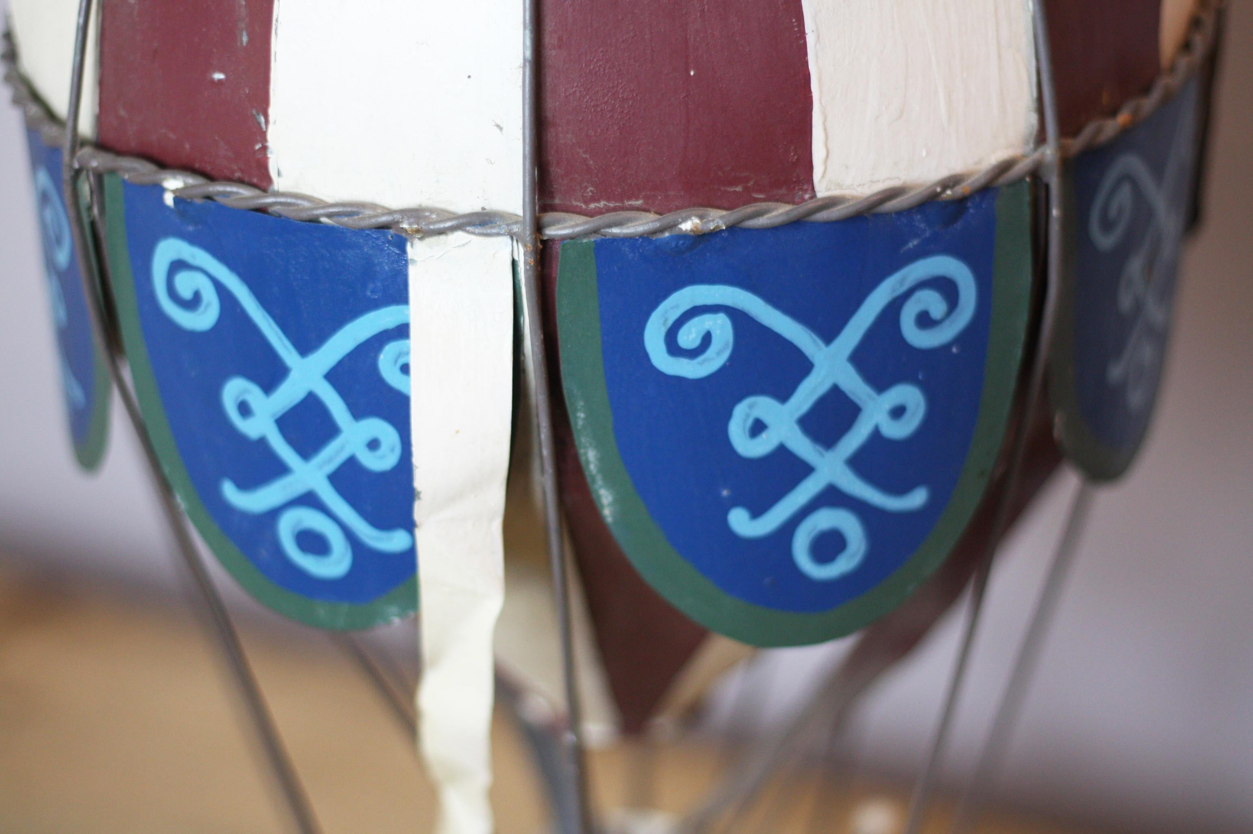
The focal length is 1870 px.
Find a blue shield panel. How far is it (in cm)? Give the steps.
Pixel: (797, 405)
Opposite edges: (598, 506), (1030, 281)
Size in the image = √((1030 − 598)² + (506 − 281)²) = 487 px
Actual size ≈ 5.6 cm
Depth = focal length × actual size / size in the image = 1870 × 5.6 / 487 = 21.5 cm
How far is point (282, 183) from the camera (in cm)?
21.3
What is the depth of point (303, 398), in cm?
21.8
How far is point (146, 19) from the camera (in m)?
0.218
